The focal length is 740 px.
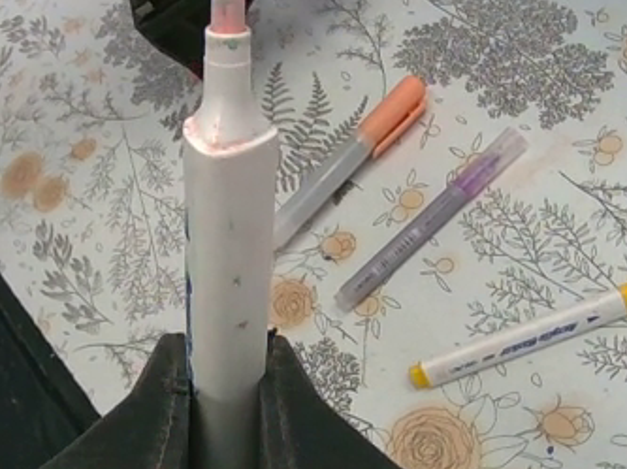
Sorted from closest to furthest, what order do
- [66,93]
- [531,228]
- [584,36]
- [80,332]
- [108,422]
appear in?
[108,422] → [531,228] → [584,36] → [80,332] → [66,93]

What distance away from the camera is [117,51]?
54.6cm

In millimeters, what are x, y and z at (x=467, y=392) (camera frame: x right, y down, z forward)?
(66, 69, 328)

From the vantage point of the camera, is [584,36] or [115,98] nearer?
[584,36]

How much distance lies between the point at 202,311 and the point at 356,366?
25.3 cm

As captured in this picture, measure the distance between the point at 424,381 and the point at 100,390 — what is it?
0.184 meters

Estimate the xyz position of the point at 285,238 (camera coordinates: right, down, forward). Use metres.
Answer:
(-0.016, 0.002, 0.393)

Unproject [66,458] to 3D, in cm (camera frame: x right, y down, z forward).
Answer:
(-2.9, 2.6, 8.3)

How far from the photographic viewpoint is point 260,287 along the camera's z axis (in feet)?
0.352

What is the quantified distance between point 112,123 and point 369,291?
0.803 feet

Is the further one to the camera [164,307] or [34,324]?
[34,324]

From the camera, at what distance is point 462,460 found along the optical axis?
0.315 metres

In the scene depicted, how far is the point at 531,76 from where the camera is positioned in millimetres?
393

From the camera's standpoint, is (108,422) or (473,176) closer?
(108,422)

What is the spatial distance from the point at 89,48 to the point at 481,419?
411mm

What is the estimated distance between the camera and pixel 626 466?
292 mm

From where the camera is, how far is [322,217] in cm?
40.2

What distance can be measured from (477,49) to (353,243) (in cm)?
12.8

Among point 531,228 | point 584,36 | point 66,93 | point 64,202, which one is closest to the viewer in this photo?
point 531,228

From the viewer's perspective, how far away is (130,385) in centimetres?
39.8

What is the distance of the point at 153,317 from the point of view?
414mm

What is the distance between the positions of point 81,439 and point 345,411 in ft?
0.874

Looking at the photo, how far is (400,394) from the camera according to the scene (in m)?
0.338
